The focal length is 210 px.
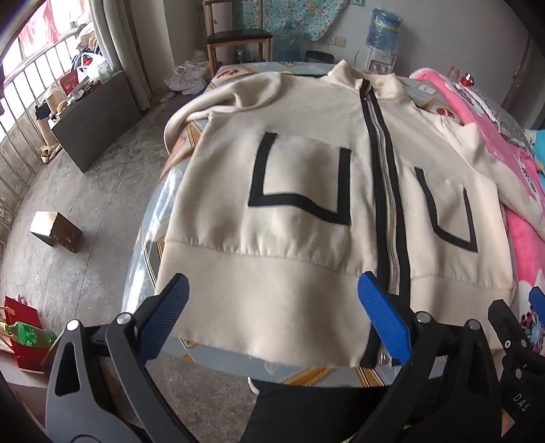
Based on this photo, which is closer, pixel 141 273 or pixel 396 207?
pixel 141 273

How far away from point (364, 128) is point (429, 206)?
14.6cm

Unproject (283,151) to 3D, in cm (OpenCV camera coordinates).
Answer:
(1.2, -8.1, 23.2)

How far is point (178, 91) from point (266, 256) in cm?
164.8

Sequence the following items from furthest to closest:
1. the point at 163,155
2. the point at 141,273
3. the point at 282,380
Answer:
the point at 163,155 → the point at 141,273 → the point at 282,380

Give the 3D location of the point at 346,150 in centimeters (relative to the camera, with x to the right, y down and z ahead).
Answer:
(9.3, -8.8, 24.2)

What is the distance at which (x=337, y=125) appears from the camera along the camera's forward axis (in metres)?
0.267

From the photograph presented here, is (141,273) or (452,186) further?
(452,186)

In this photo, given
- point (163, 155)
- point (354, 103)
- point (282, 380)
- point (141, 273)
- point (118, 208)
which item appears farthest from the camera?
point (163, 155)

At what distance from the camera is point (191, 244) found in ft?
0.581

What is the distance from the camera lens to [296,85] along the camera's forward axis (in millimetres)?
331

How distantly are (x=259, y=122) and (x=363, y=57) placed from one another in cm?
185.2

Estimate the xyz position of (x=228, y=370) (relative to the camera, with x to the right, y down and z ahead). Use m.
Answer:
(-0.036, 0.124, 0.140)

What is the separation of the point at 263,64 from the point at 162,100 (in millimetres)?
1221

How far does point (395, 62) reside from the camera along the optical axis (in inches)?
50.65

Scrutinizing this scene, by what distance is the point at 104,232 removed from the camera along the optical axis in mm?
713

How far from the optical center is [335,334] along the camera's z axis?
149 millimetres

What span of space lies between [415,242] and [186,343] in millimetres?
237

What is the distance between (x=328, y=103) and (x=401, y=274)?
0.918 feet

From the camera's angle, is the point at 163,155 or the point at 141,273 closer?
the point at 141,273

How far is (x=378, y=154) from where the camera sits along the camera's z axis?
24.0cm

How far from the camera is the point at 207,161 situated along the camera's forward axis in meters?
0.225

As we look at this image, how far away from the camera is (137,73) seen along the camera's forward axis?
0.977m
